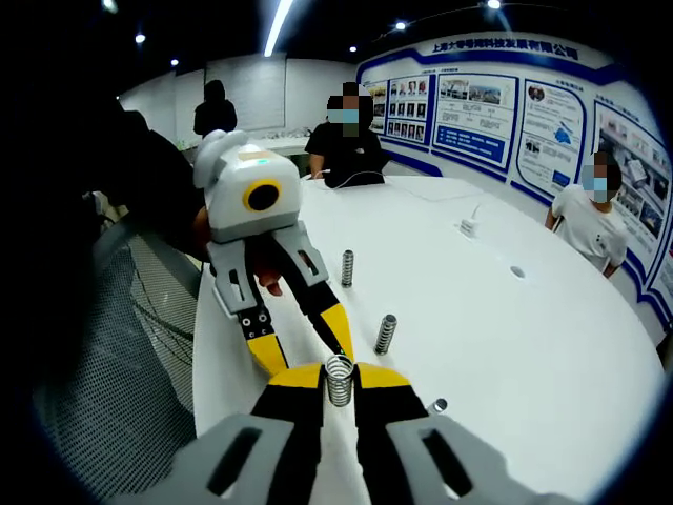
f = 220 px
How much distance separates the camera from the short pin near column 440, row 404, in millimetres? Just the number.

132

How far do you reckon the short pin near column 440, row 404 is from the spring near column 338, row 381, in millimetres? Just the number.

91

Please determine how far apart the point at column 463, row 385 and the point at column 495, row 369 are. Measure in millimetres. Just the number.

57

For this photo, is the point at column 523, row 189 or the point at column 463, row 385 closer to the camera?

point at column 463, row 385

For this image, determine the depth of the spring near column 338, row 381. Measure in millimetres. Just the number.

113

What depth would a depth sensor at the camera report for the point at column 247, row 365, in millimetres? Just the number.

210

